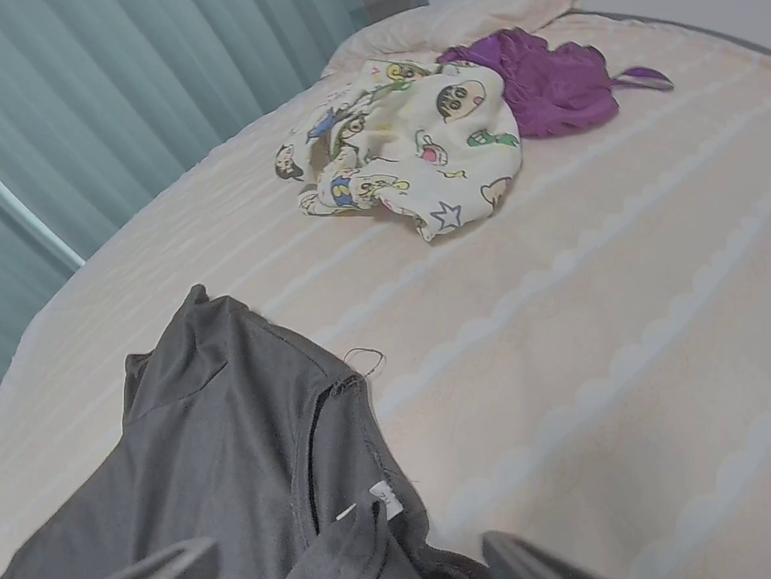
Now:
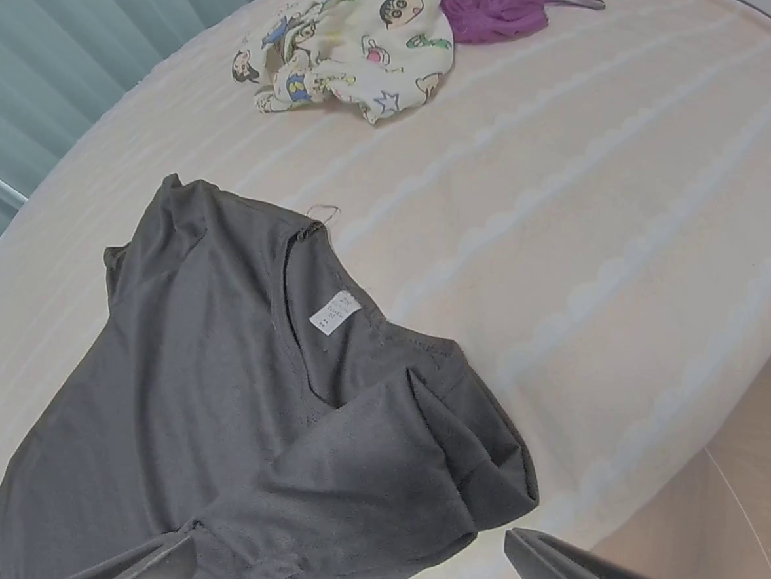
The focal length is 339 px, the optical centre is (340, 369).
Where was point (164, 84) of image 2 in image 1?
[217, 170]
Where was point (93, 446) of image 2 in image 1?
out of view
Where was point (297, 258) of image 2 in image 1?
[327, 421]
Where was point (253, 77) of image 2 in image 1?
[297, 174]
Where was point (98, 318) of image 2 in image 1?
[113, 431]
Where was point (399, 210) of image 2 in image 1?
[460, 367]
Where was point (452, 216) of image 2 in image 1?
[531, 383]
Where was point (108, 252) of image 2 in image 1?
[130, 358]
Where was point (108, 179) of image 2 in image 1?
[150, 266]
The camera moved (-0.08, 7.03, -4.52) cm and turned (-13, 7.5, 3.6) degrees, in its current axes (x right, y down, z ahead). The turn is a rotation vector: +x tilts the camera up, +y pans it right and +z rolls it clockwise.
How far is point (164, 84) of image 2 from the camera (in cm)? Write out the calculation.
Match in image 1: (217, 170)
Lens distortion: too large to triangulate
Depth ~ 62.6 cm
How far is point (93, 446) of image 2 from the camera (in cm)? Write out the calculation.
Match in image 1: out of view, so can't triangulate
Depth ~ 27.3 cm
